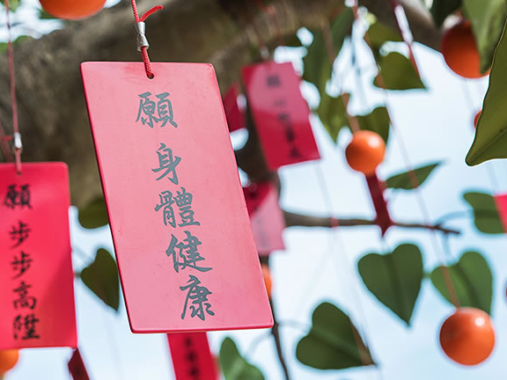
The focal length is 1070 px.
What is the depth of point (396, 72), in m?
0.879
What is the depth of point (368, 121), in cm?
102.3
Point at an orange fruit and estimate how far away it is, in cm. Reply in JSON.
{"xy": [467, 336], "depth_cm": 75.1}
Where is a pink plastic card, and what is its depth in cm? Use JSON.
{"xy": [174, 200], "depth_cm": 51.7}
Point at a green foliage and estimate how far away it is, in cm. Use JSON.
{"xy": [394, 278], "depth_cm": 86.3}
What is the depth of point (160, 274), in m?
0.502
